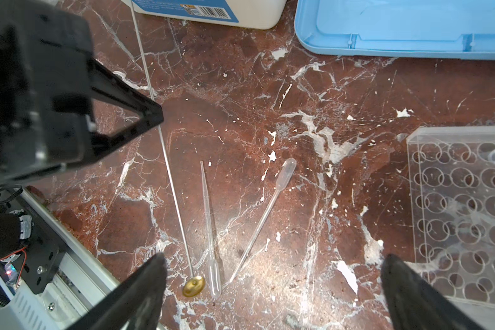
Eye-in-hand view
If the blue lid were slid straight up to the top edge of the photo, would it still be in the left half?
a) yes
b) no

b

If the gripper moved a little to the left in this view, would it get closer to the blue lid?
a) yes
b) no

b

